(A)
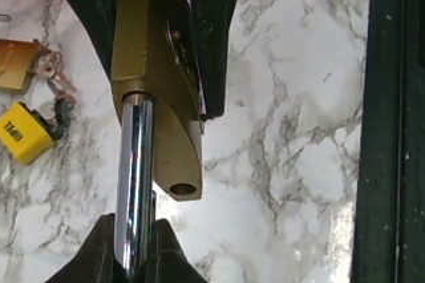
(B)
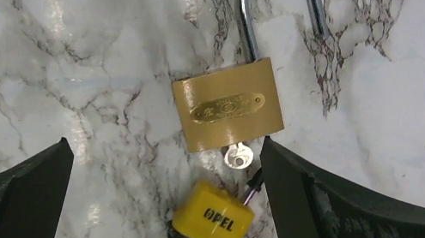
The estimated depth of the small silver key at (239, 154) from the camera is 235 millimetres.
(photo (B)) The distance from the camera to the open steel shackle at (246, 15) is 221 millimetres.
